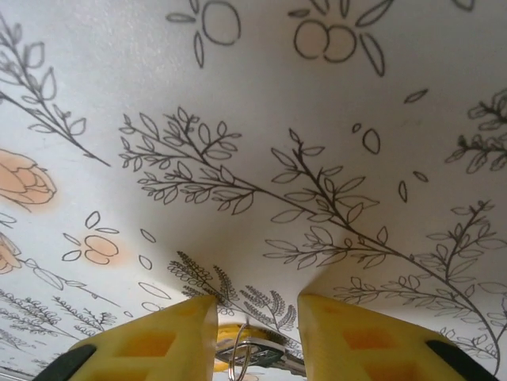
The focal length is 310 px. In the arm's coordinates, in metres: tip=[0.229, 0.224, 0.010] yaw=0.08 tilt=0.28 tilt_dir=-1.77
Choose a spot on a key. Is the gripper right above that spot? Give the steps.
Key: pixel (265, 354)
Spot straight below the gripper: (260, 304)
Offset right in the picture ~ 0.003 m
Offset up in the picture ~ -0.030 m
Picture right, in the arm's axes = (cos(yaw), sin(yaw)) = (cos(0.08), sin(0.08)) = (0.997, 0.080)
Picture up, in the arm's axes = (-sin(yaw), cos(yaw)) = (-0.080, 0.997)
Move = offset right * picture right + offset up * picture up = 0.003 * (0.997, 0.080) + (-0.030) * (-0.080, 0.997) = (0.005, -0.030) m
Goal = tip + move = (0.229, 0.224) + (0.005, -0.030) = (0.234, 0.194) m
Length of the move = sqrt(0.005**2 + (-0.030)**2) = 0.030 m
Lined up (within 0.02 m)? 0.030 >= 0.02, so no
